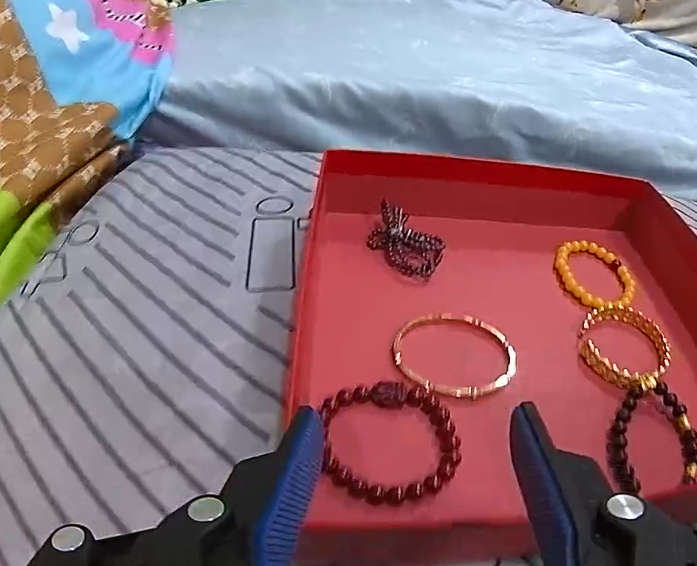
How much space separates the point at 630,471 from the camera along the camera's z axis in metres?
0.18

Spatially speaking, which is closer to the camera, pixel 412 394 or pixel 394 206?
pixel 412 394

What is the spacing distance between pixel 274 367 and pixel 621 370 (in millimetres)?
176

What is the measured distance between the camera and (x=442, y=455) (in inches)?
7.70

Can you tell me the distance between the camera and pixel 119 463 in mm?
186

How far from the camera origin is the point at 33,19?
338 millimetres

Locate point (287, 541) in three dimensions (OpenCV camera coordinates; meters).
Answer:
(-0.013, 0.050, 0.085)

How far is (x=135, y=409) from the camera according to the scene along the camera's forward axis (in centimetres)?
20.8

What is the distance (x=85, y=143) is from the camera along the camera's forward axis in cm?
35.5

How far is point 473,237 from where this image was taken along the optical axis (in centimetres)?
31.7

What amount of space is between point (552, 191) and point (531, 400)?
0.543 feet

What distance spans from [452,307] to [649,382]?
0.12 m

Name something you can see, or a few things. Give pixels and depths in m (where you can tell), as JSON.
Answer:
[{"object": "blue-sheeted bed", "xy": [493, 89], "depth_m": 0.480}, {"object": "gold chain bracelet", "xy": [624, 347]}, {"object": "thin gold bangle", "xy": [455, 357]}, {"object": "dark bundled chain", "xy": [406, 248]}, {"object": "orange bead bracelet", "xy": [594, 273]}, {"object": "dark red bead bracelet", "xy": [391, 447]}]

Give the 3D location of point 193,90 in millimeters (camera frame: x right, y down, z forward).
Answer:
(-163, -196, 459)

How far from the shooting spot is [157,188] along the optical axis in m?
0.36

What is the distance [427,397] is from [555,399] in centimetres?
6.5

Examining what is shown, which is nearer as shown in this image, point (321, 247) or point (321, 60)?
point (321, 247)

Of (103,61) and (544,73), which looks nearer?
(103,61)
